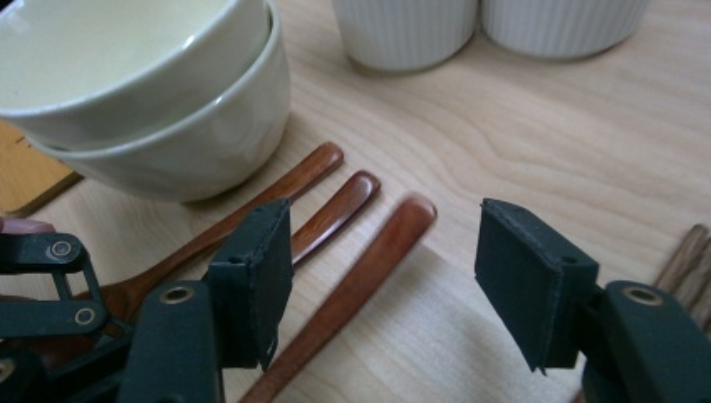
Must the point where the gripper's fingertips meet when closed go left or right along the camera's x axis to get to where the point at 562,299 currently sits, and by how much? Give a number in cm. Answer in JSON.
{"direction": "right", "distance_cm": 3.1}

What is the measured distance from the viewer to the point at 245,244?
0.250 feet

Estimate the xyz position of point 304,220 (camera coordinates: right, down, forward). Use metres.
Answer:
(-0.024, 0.009, 0.174)

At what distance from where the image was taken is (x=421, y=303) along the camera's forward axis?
0.141 meters

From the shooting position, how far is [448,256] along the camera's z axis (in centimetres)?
14.9

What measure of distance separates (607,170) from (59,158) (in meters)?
0.221

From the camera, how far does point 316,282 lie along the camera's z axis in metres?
0.155

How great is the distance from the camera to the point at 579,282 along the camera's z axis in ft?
0.225

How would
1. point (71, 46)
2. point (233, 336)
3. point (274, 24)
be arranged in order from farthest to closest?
point (71, 46) → point (274, 24) → point (233, 336)

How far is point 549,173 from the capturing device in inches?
6.33

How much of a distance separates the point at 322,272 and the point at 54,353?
3.59 inches

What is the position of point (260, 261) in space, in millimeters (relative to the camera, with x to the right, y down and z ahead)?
(-18, 12, 71)

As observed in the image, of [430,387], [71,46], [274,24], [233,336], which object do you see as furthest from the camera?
[71,46]

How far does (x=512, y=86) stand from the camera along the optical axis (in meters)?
0.196

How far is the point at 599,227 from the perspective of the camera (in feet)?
0.468

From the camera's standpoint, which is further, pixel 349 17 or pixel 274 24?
pixel 349 17

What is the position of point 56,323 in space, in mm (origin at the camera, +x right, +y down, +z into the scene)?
(-89, 36, 107)

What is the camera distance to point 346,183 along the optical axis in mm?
173

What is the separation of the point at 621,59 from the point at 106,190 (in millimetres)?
299

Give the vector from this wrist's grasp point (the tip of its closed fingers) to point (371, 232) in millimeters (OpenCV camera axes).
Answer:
(-1, 7, 51)

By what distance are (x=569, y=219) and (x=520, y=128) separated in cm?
5.4

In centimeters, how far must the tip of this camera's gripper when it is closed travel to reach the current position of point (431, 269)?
4.7

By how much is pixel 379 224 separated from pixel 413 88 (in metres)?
0.092

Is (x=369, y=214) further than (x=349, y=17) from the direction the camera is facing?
No

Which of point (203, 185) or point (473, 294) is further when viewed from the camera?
point (203, 185)

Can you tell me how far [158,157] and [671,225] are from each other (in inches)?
7.71

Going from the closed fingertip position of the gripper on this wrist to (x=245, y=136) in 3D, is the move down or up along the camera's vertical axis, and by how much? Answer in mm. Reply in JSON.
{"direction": "up", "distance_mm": 34}
